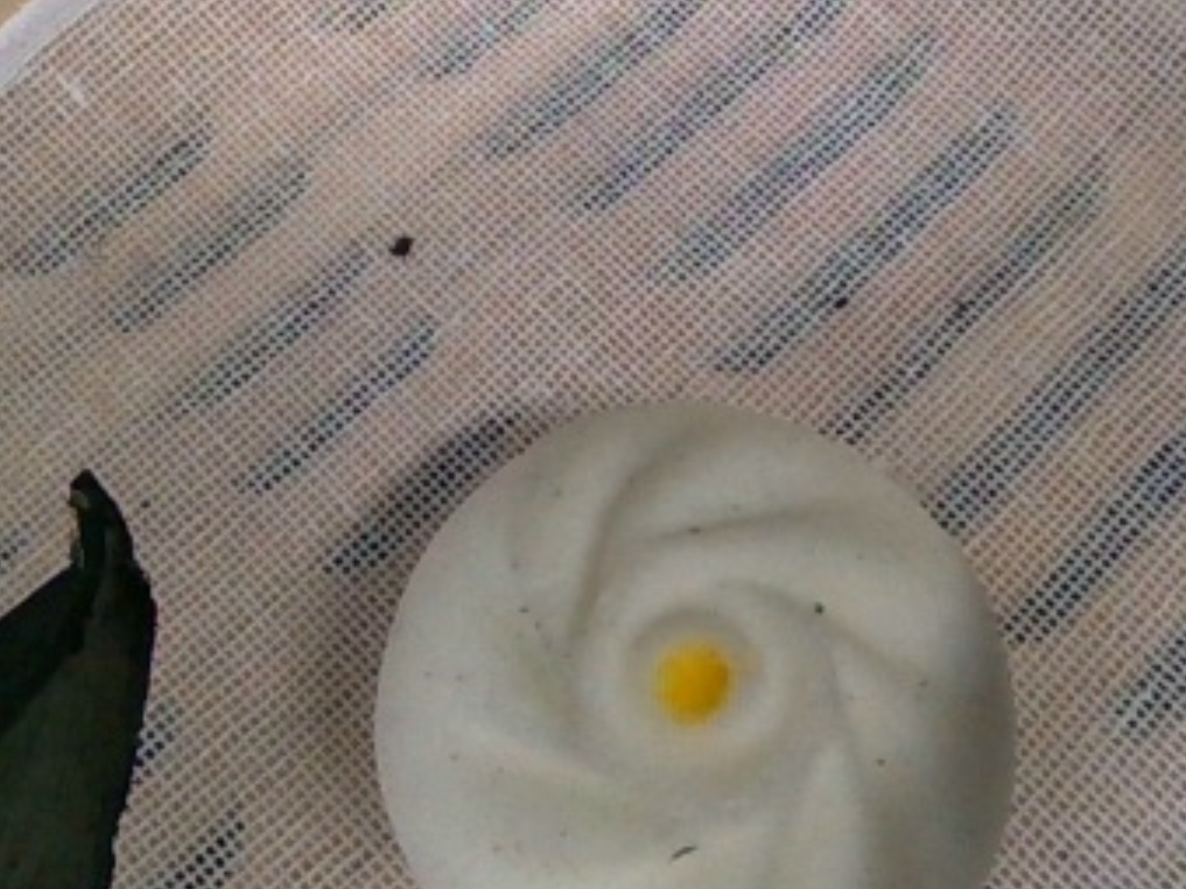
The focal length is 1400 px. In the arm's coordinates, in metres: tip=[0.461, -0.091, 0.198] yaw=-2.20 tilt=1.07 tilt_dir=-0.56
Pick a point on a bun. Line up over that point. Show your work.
Bun: pixel (694, 722)
Where the gripper would land: (713, 645)
Error right in the image ≈ -0.002 m
Error up in the image ≈ -0.006 m
Image right, in the arm's axes = (cos(yaw), sin(yaw)) = (cos(-2.20), sin(-2.20)) = (-0.589, -0.808)
Image up, in the arm's axes = (-sin(yaw), cos(yaw)) = (0.808, -0.589)
Move = error right · image right + error up · image up = -0.002 · (-0.589, -0.808) + (-0.006) · (0.808, -0.589) = (-0.004, 0.005) m
New position = tip + move = (0.461, -0.091) + (-0.004, 0.005) = (0.457, -0.086) m
Length of the move = √((-0.004)² + 0.005²) = 0.006 m
Lined up before the move (within 0.02 m)? 0.006 < 0.02, so yes
